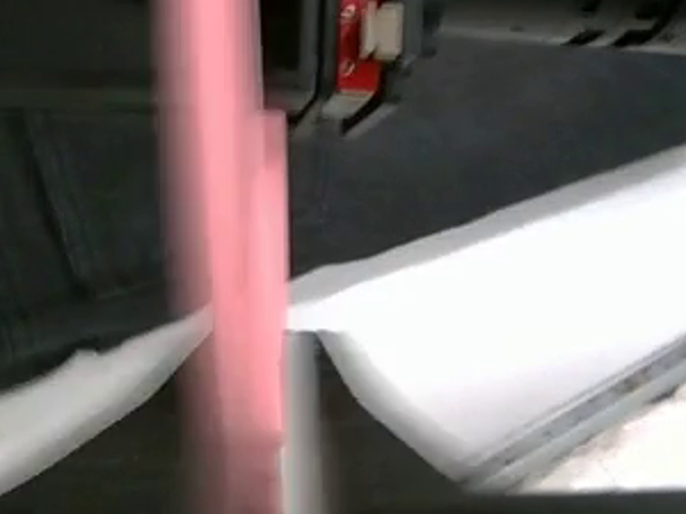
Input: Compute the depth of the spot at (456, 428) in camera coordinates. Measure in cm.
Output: 45.5 cm
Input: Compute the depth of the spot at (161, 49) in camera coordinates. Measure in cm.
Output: 18.0 cm
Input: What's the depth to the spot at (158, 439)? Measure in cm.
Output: 9.4 cm
